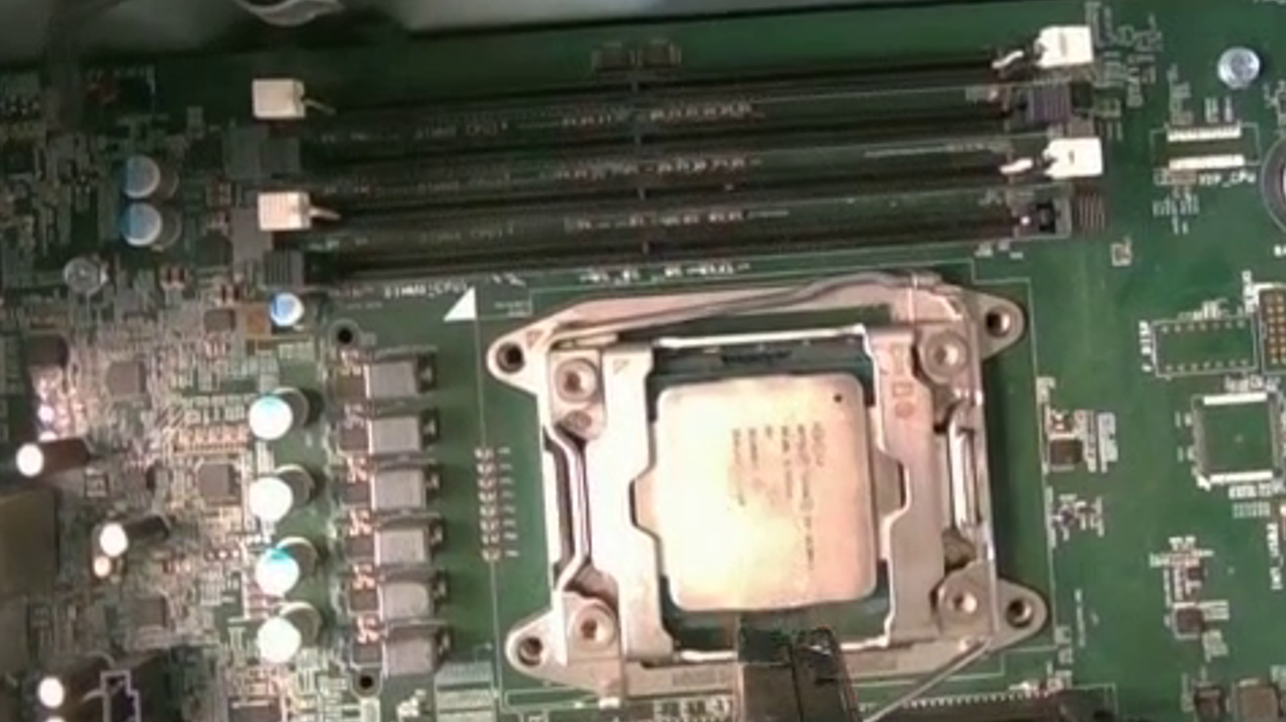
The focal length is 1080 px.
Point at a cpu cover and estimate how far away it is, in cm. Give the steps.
Pixel: (769, 481)
Edge pixels: (632, 498), (871, 487)
Size in the image = √((871 − 632)² + (498 − 487)²) = 239 px
Real size ≈ 4.4 cm
Depth = focal length × real size ÷ size in the image = 1080 × 4.4 ÷ 239 = 19.9 cm
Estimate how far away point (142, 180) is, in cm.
20.0
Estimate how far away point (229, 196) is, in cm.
20.8
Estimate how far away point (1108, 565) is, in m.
0.207
